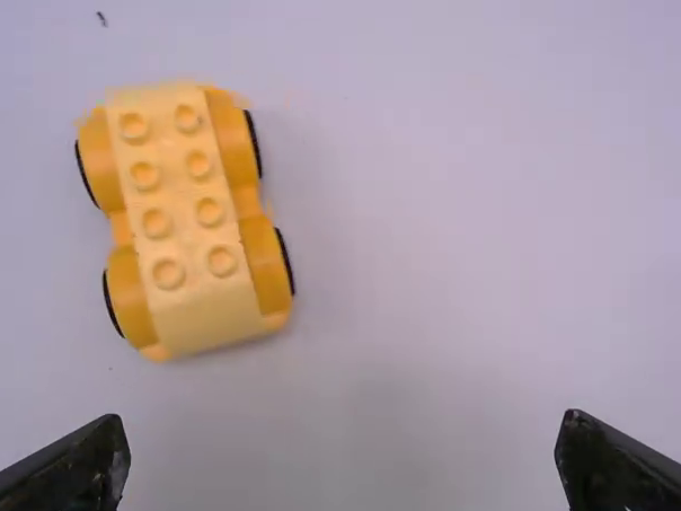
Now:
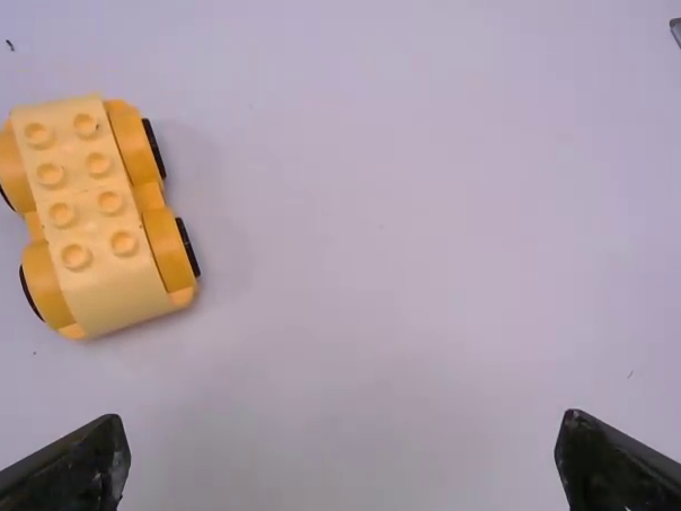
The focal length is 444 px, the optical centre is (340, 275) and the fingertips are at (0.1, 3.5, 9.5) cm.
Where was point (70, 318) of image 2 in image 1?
[154, 338]
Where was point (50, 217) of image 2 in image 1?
[142, 224]
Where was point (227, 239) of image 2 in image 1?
[323, 250]
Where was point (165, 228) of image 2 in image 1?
[263, 240]
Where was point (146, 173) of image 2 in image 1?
[244, 174]
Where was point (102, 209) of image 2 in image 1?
[199, 218]
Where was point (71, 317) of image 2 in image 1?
[156, 337]
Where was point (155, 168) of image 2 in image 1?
[254, 169]
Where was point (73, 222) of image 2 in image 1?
[167, 233]
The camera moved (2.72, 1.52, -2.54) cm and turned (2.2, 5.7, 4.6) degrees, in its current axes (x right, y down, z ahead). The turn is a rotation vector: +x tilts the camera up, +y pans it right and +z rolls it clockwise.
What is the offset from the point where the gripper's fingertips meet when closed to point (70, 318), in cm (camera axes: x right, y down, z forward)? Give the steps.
Match in image 1: (154, 338)
Lens distortion: small
Corrected for the turn = (154, 338) rotated by (-2.2, -5.7, -4.6) degrees = (105, 376)
Shift in y = 376 − 318 = 58 px
Pixels from centre = 376 − 275 = 101 px
Depth = (focal length × move down − pixels from centre × move ahead) / shift = (444 × 1.52 − 101 × (-2.54)) / 58 = (674.88 − (-256.54)) / 58 = 931.42 / 58 = 16.1 cm
Right of the camera = (x − centre x) × depth / focal length = (70 − 340) × 16.1 / 444 = -9.8 cm
Down from the camera = (y − centre y) × depth / focal length = (318 − 275) × 16.1 / 444 = 1.6 cm
From the fingertips = (right, down, depth) − fingertips = (-9.8, 1.6, 16.1) − (0.1, 3.5, 9.5) = (-9.9, -1.9, 6.6) cm
Would the fingertips close on that exact spot? no
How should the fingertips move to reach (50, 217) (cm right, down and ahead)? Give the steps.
Match in image 1: (142, 224)
Lens distortion: small
Corrected for the turn = (142, 224) rotated by (-2.2, -5.7, -4.6) degrees = (84, 258)
Shift in y = 258 − 217 = 41 px
Pixels from centre = 258 − 275 = -17 px
Depth = (focal length × move down − pixels from centre × move ahead) / shift = (444 × 1.52 − (-17) × (-2.54)) / 41 = (674.88 − 43.18) / 41 = 631.7 / 41 = 15.4 cm
Right of the camera ≈ -10.2 cm
Down from the camera ≈ -2.1 cm
From the fingertips = (right, down, depth) − fingertips = (-10.2, -2.1, 15.4) − (0.1, 3.5, 9.5) = (-10.3, -5.6, 5.9) cm
Would the fingertips close on that exact spot? no
